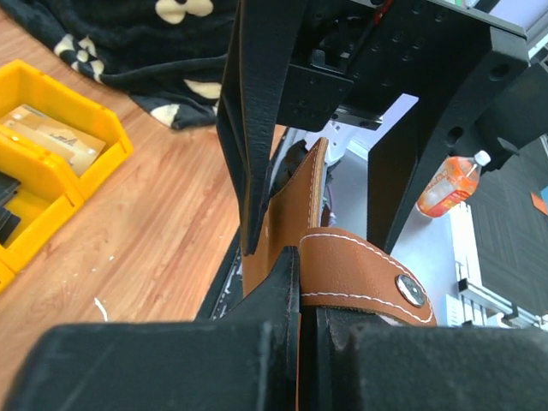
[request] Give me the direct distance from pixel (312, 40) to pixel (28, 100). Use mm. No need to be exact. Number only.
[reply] 558
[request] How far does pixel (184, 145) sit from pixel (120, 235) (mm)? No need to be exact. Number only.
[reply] 215
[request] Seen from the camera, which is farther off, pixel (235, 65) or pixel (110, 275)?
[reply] pixel (110, 275)
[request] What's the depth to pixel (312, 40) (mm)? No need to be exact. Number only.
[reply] 164
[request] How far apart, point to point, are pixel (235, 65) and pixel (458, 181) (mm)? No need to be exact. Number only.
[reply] 782
